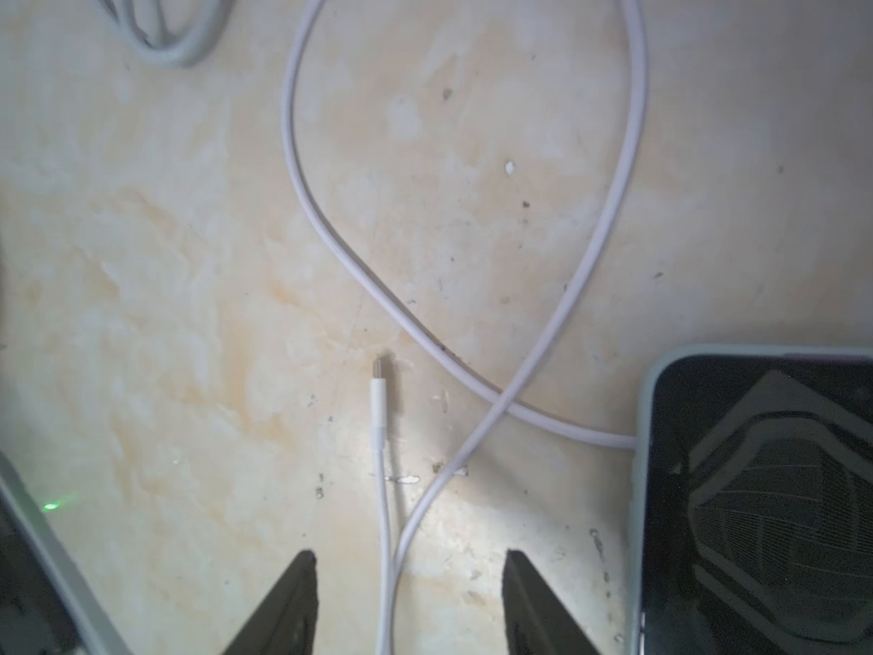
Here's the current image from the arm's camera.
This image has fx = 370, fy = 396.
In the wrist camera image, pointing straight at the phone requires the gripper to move up.
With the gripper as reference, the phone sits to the right.
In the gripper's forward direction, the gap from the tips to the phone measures 0.7 centimetres.
